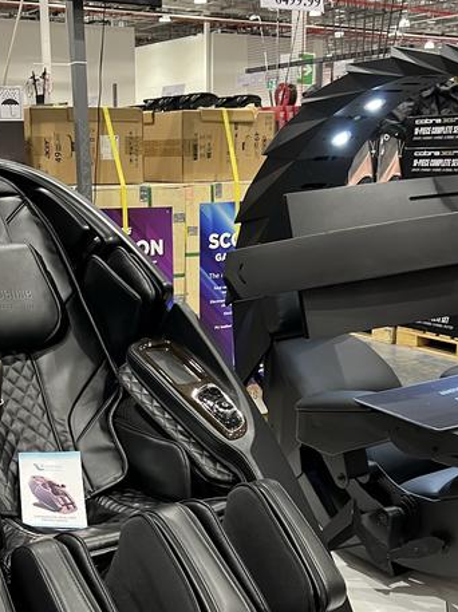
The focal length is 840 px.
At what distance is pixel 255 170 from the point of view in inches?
189

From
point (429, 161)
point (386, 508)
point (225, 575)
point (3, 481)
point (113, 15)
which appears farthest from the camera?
point (113, 15)

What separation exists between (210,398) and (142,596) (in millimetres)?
662

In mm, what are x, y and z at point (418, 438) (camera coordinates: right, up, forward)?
(486, -343, 2179)

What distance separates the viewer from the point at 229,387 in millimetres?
2189

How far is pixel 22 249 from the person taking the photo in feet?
7.72

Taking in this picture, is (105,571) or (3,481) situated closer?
(105,571)

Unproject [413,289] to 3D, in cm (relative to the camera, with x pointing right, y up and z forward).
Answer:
(52, 4, 244)

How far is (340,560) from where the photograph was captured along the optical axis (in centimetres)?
300

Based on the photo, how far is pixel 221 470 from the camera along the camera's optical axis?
6.89 ft

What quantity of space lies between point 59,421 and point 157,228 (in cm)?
206

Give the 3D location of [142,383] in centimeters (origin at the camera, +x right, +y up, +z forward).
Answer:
(-24, -22, 232)

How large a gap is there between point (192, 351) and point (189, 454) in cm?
30

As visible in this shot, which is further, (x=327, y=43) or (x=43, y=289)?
(x=327, y=43)

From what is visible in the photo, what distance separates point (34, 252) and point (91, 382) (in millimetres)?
409

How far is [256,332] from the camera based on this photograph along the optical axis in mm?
3018

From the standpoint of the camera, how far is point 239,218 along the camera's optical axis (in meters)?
3.13

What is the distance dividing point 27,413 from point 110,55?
12152 mm

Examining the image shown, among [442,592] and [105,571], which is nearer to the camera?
[105,571]

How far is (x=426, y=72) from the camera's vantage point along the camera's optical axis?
2675mm

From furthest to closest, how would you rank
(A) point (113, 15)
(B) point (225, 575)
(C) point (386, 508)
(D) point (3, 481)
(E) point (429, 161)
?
1. (A) point (113, 15)
2. (E) point (429, 161)
3. (C) point (386, 508)
4. (D) point (3, 481)
5. (B) point (225, 575)

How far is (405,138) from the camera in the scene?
6269 millimetres

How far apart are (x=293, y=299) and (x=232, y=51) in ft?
41.9
